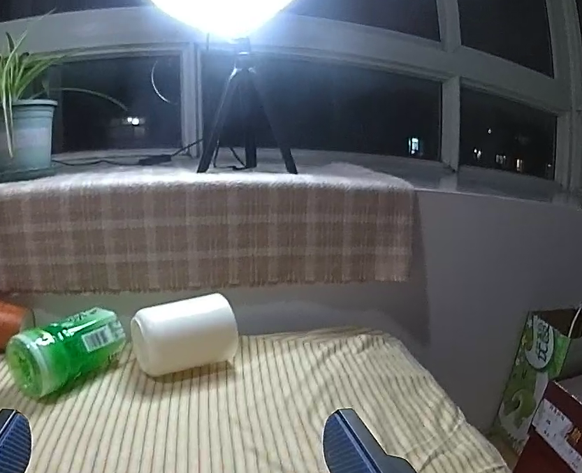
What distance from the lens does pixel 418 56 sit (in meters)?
1.326

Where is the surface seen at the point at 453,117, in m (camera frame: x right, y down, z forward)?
(0.581, -0.418, 1.396)

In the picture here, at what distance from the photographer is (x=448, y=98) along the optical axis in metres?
1.386

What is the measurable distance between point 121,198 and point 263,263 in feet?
0.601

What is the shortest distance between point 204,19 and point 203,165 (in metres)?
0.207

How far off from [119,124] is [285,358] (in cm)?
95.3

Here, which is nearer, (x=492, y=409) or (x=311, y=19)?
(x=492, y=409)

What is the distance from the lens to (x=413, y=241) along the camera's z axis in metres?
0.575

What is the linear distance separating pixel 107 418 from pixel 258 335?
241mm

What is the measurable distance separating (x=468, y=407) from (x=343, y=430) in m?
0.724

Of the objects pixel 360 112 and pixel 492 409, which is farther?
pixel 360 112

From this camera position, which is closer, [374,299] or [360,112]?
[374,299]

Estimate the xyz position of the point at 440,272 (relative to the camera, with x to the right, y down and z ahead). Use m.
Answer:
(0.221, 0.046, 0.602)

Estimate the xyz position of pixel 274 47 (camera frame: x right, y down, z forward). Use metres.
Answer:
(-0.020, -0.561, 1.196)

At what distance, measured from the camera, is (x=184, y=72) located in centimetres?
112.2

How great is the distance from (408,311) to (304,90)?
0.870 metres

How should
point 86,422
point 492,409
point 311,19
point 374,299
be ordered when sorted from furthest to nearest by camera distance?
1. point 311,19
2. point 492,409
3. point 374,299
4. point 86,422

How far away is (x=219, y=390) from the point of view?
15.37 inches

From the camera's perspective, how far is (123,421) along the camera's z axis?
32.4 cm

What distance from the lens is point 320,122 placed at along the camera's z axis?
130.9 cm

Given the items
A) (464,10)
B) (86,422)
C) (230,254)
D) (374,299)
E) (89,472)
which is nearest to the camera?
(89,472)

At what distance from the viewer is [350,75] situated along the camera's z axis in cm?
130.7

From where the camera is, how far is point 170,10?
533mm
